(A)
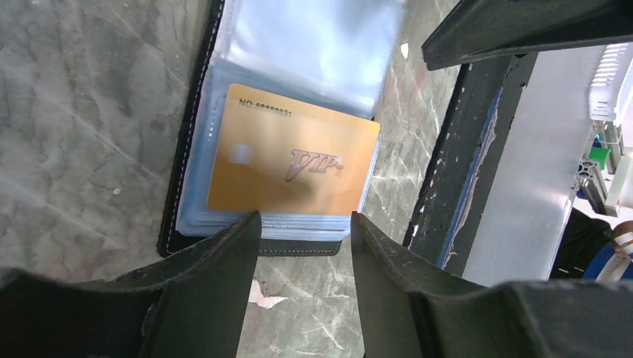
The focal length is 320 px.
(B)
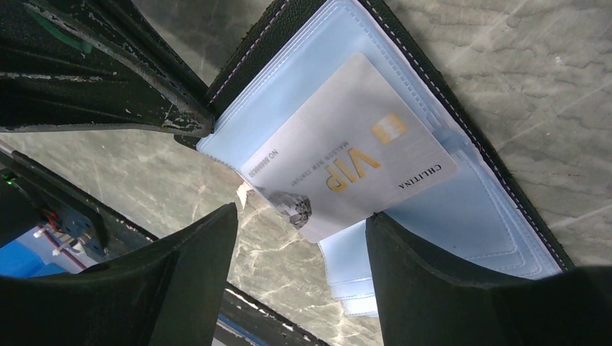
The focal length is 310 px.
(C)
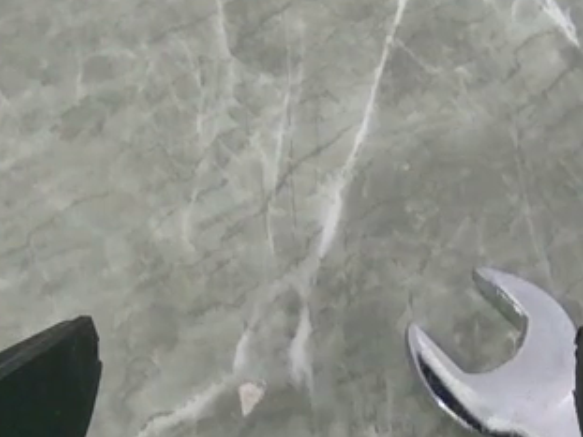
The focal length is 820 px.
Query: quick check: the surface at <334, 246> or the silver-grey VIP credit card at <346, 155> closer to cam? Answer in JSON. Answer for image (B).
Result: {"estimate": "silver-grey VIP credit card at <346, 155>"}
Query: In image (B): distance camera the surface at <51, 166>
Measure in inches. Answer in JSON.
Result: {"estimate_in": 11.8}
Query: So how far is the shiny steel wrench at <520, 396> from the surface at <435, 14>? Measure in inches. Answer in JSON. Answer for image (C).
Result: {"estimate_in": 5.3}
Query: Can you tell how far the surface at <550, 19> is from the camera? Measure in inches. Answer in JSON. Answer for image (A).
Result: {"estimate_in": 4.8}
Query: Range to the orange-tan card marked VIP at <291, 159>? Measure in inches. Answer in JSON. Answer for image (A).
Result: {"estimate_in": 6.0}
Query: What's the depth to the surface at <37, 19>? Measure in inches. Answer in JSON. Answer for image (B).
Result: {"estimate_in": 3.5}
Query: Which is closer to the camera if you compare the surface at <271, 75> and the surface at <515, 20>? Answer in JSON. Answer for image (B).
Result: {"estimate": "surface at <515, 20>"}
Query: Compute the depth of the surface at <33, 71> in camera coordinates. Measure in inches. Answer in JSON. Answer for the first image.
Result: {"estimate_in": 3.9}
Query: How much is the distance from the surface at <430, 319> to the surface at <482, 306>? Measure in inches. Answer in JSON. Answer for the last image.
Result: {"estimate_in": 0.6}
